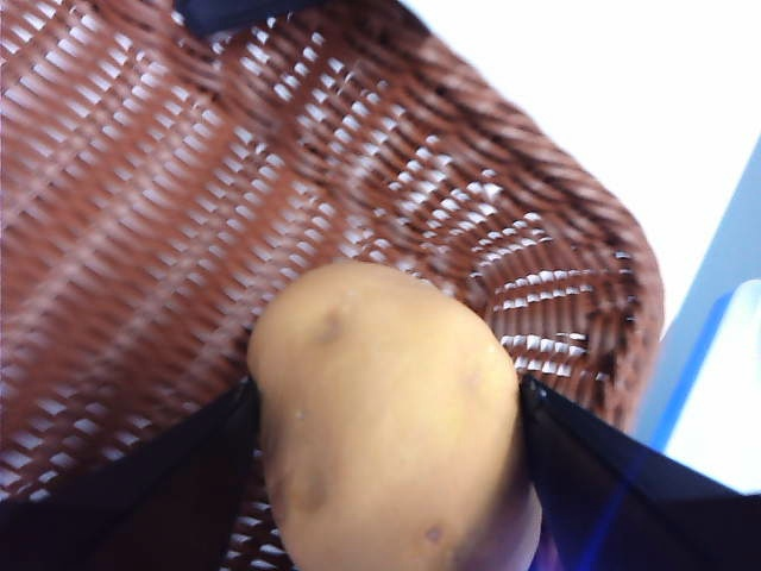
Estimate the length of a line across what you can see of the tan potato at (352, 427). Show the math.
Real span ~ 6.2 cm
Endpoints: (261, 441), (518, 403)
Apparent span = sqrt((518 - 261)**2 + (441 - 403)**2) = 260 px
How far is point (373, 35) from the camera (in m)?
0.161
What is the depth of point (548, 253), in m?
0.199
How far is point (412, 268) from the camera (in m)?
0.218
